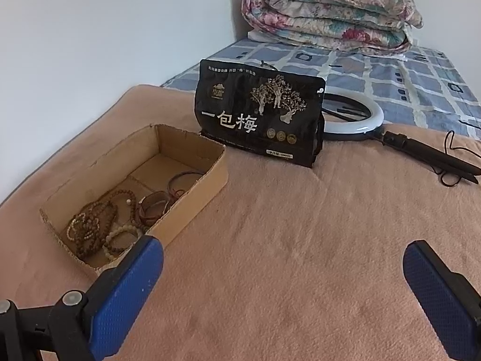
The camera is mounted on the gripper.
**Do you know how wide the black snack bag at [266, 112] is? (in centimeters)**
14.5

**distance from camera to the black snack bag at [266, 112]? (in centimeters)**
48.4

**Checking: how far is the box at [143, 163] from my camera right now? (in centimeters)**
47.2

